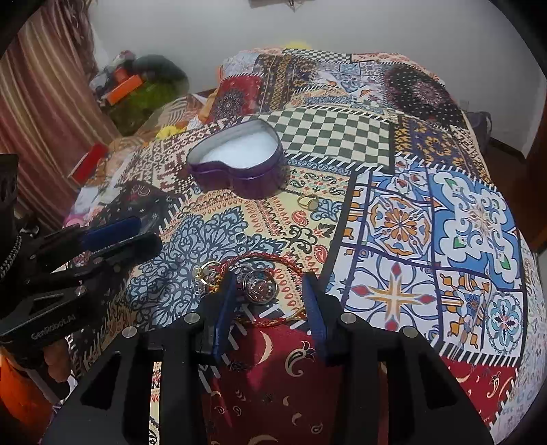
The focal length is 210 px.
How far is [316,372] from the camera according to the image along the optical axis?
0.284 feet

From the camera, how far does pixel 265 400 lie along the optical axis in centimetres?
7.7

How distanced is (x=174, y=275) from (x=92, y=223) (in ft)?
0.652

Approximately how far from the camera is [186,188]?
0.803 ft

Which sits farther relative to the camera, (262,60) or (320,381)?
(262,60)

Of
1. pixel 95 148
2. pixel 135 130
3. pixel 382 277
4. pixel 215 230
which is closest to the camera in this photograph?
pixel 382 277

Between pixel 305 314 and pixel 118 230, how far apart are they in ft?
0.482

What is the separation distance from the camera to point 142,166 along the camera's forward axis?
0.923 ft

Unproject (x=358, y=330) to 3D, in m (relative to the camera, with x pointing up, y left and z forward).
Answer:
(-0.039, -0.034, 0.067)

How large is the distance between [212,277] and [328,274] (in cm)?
8.1

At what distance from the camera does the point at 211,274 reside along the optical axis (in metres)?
0.147

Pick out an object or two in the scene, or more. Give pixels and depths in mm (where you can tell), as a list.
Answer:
- round silver charm [259, 284]: 136 mm
- gold ring [307, 202]
- patchwork bedspread [410, 223]: 149 mm

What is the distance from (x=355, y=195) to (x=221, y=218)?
0.121 meters

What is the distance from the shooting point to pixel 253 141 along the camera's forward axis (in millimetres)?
212

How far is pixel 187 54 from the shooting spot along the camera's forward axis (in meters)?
1.128

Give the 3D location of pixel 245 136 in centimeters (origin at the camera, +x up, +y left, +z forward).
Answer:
(10.1, 2.4, 22.1)

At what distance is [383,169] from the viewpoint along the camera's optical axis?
7.44 inches

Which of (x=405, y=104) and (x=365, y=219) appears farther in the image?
(x=405, y=104)
